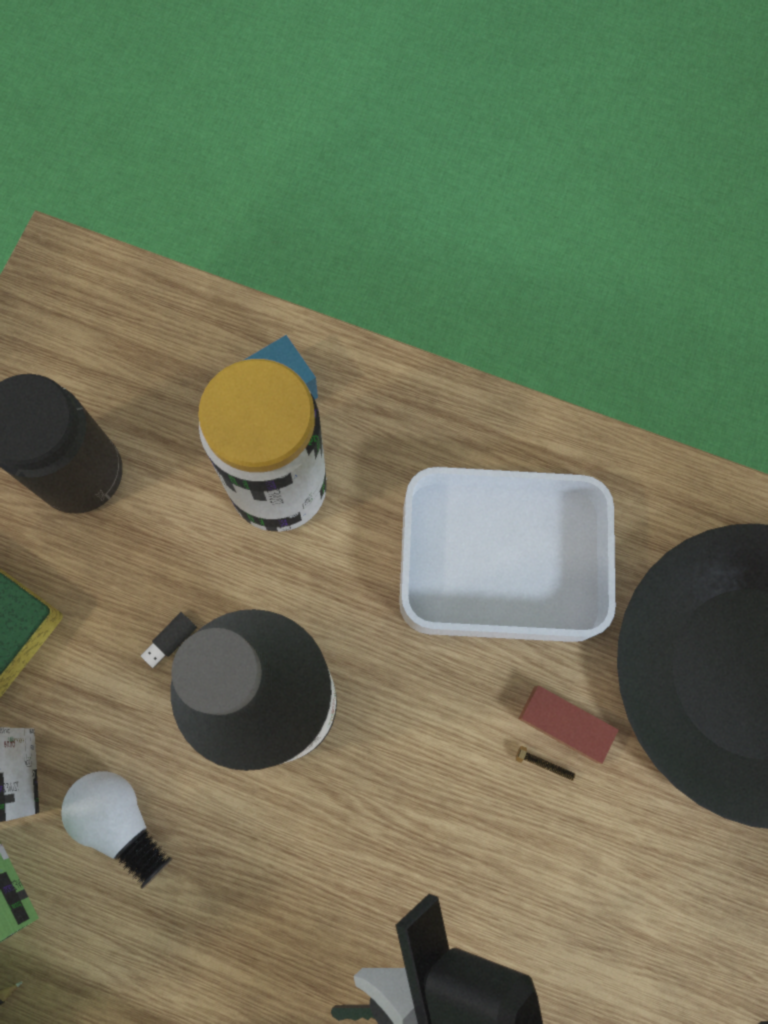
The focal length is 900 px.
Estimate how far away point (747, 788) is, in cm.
59.6
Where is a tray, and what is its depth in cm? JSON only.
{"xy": [507, 555], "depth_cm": 63.9}
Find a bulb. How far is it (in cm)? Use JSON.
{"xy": [112, 824], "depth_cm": 55.1}
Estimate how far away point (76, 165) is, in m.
1.399
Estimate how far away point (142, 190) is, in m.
1.392
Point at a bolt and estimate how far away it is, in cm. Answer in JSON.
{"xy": [543, 763], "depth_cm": 60.0}
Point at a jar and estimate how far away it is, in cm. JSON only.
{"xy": [265, 443], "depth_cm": 49.5}
